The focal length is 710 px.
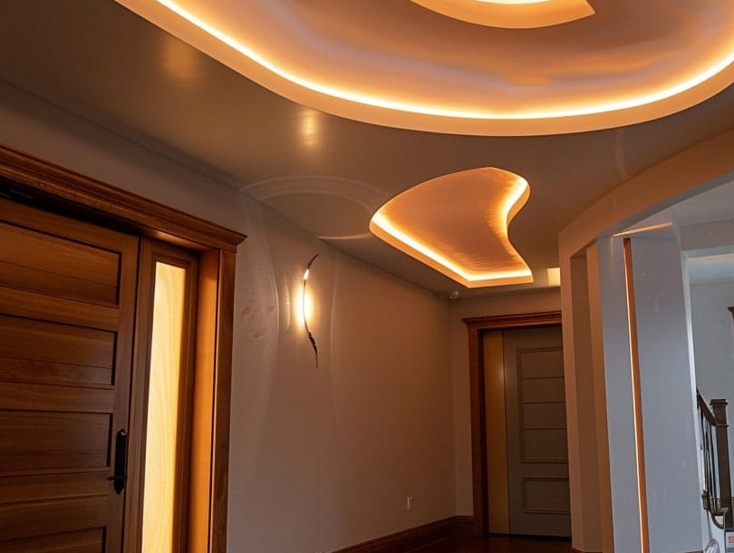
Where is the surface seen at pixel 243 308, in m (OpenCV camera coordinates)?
(-0.76, 0.20, 4.38)

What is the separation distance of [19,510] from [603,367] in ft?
11.6

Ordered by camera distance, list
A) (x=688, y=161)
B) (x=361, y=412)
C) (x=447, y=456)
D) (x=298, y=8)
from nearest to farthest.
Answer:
(x=298, y=8) < (x=688, y=161) < (x=361, y=412) < (x=447, y=456)

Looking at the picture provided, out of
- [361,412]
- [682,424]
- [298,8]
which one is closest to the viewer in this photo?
[298,8]

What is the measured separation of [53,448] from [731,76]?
11.2 feet

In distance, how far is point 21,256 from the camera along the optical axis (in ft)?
10.6

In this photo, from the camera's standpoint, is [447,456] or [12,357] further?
[447,456]

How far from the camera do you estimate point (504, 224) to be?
5.73 metres

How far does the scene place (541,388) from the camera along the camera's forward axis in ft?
23.8

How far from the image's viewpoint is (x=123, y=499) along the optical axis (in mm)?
3570

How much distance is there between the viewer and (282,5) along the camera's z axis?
2.97 metres

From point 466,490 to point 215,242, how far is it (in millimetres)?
4397

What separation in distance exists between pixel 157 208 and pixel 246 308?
0.90 meters

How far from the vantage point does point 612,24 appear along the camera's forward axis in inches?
117

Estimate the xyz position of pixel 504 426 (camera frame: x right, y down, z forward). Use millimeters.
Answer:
(1454, 1589, 7370)

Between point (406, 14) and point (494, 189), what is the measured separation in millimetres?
2126

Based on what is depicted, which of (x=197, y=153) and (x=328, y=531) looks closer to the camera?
(x=197, y=153)

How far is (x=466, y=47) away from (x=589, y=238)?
2.05 meters

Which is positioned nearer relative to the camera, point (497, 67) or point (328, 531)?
point (497, 67)

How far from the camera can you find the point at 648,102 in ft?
11.4

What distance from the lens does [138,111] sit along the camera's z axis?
11.0ft

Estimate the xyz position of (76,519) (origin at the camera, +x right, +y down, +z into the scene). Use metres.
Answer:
(-1.37, 1.14, 3.32)

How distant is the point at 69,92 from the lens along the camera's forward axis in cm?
318
